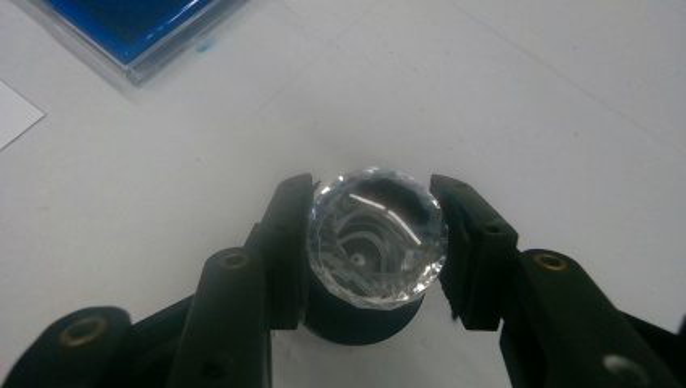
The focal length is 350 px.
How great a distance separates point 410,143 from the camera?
0.172m

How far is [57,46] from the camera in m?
0.169

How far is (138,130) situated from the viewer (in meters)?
0.159

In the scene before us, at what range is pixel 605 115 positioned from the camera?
19.2 centimetres

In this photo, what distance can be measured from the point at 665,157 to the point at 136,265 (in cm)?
26.4

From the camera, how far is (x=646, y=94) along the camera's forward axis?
0.657 feet

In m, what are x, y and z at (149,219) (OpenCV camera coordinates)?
(-0.080, 0.011, 0.146)

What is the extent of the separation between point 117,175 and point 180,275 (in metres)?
0.053

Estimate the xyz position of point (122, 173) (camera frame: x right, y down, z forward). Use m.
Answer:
(-0.095, -0.009, 0.151)

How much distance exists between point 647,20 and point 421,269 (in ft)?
0.837

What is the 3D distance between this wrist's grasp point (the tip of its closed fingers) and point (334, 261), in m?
0.031

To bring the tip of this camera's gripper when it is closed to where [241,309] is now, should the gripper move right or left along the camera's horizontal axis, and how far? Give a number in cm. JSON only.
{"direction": "left", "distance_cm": 2.6}

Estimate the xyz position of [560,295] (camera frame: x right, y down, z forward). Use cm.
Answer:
(3.8, 1.8, 6.1)

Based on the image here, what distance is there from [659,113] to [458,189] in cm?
18.5

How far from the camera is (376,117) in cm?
17.5

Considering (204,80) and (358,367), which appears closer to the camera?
(358,367)

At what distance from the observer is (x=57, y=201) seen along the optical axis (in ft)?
0.474

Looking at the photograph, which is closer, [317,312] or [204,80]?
[317,312]

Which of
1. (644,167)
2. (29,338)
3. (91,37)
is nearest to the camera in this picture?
(29,338)

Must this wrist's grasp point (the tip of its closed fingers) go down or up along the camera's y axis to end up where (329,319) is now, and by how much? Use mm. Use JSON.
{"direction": "down", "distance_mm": 29}

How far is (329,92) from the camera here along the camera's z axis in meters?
0.176

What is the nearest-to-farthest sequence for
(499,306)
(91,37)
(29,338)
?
1. (499,306)
2. (29,338)
3. (91,37)

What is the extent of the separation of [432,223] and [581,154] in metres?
0.142

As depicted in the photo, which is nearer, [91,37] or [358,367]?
[358,367]

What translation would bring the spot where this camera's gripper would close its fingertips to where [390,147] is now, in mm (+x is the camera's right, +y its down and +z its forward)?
(15, -29, 57)

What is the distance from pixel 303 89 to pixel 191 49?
6.0 centimetres

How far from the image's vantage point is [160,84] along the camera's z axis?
168 millimetres
